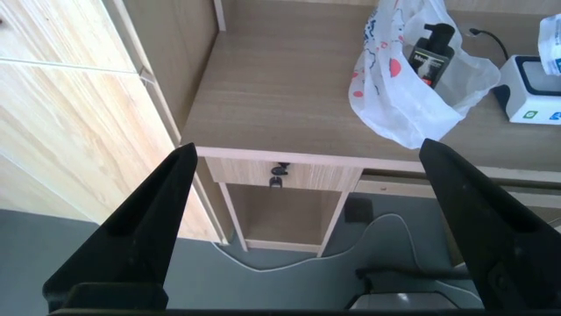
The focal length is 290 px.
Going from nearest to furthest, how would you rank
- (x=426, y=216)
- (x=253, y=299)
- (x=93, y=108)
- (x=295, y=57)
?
(x=93, y=108) → (x=295, y=57) → (x=253, y=299) → (x=426, y=216)

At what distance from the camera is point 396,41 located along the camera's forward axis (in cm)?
43.6

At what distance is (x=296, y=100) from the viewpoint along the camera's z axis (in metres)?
0.537

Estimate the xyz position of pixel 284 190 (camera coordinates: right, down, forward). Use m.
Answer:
(0.025, 0.103, 1.095)

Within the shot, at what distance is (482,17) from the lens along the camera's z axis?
0.700 meters

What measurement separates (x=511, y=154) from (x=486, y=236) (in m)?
0.510

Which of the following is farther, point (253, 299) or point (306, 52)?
point (253, 299)

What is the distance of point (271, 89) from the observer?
1.810ft

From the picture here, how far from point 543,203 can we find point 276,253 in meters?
0.792

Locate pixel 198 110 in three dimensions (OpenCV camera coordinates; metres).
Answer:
(-0.142, -0.096, 0.521)

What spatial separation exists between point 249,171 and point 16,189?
2.763 feet

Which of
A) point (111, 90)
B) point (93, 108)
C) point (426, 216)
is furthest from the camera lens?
point (426, 216)

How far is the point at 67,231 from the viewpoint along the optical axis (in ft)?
3.890

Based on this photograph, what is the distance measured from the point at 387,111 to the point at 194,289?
91.4 cm

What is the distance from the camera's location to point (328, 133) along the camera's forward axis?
49.2 centimetres

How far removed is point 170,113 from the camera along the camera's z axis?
500 millimetres

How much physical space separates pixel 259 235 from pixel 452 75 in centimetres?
74.1

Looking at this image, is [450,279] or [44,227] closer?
[450,279]

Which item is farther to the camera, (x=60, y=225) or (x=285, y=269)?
(x=60, y=225)

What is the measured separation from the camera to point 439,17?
563mm

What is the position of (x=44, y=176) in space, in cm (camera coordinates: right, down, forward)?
(-62.4, 3.5, 77.6)

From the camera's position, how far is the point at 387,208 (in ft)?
3.890

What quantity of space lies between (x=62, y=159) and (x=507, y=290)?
32.00 inches
